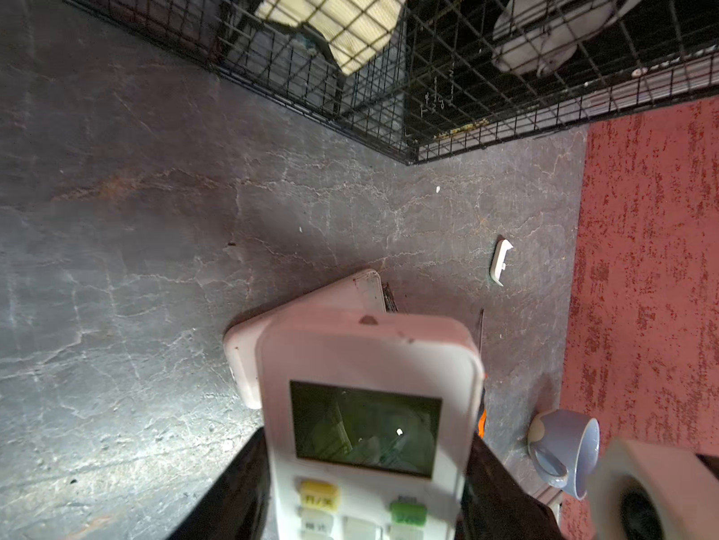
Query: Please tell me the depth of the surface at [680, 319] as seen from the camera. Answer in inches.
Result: 20.7 inches.
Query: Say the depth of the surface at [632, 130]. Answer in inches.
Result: 23.5 inches.
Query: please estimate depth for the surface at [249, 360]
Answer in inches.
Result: 7.7 inches.
